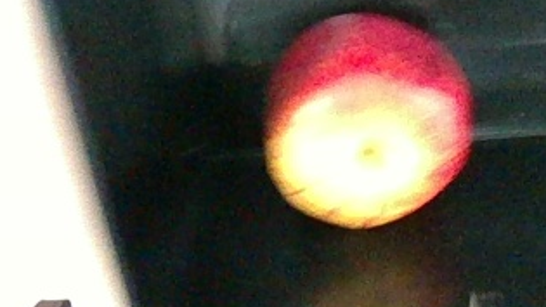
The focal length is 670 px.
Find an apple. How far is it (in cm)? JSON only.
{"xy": [370, 97], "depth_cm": 22.5}
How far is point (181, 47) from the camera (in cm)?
27.0
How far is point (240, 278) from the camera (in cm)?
24.5
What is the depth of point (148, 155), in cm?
23.6
